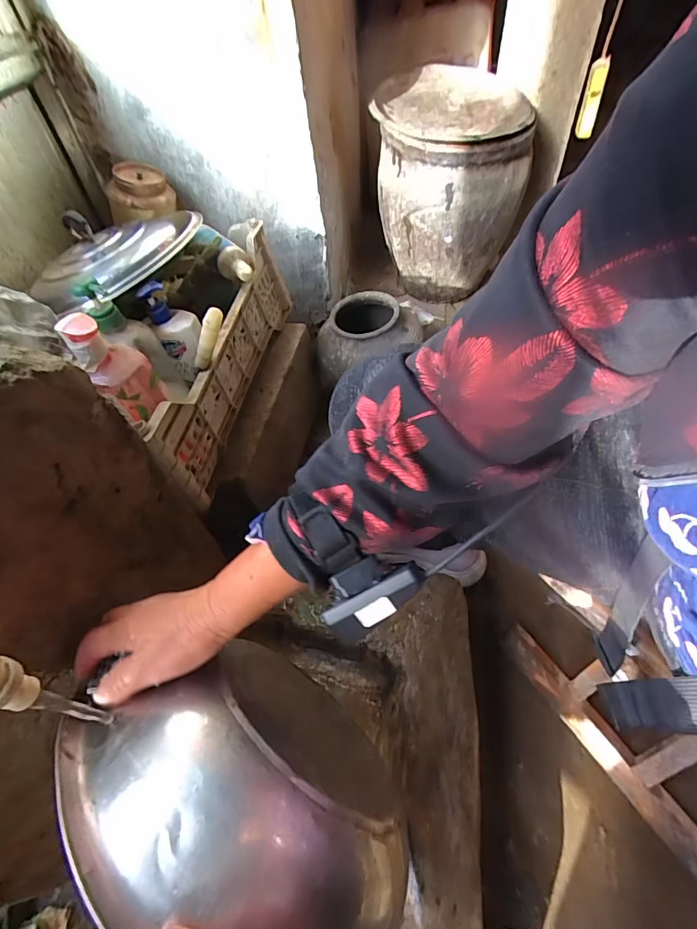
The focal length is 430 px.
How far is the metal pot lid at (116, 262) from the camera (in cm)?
64.7
